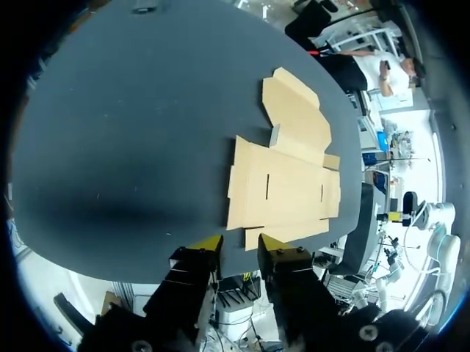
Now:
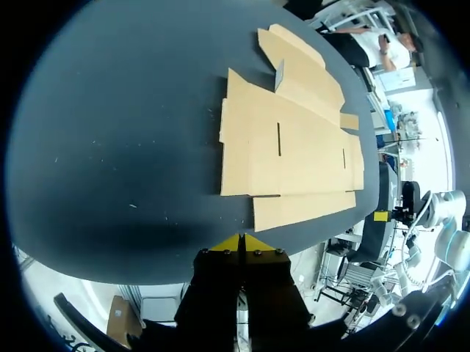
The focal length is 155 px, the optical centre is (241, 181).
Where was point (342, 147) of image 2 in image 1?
[321, 184]
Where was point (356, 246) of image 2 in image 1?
[339, 259]
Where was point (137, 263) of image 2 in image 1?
[167, 270]
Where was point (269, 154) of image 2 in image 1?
[259, 199]
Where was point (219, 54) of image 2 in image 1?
[229, 114]
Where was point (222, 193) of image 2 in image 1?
[227, 229]
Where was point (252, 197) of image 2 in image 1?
[245, 228]
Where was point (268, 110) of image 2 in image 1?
[262, 164]
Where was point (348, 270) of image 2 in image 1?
[330, 282]
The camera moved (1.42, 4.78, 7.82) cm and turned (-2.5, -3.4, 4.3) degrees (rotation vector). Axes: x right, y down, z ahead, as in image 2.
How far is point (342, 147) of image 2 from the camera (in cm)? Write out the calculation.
Match in image 1: (321, 184)
Lens distortion: too large to triangulate
Depth ≈ 27.8 cm
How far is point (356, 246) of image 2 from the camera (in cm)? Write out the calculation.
Match in image 1: (339, 259)
Lens distortion: too large to triangulate
Depth ≈ 131.6 cm
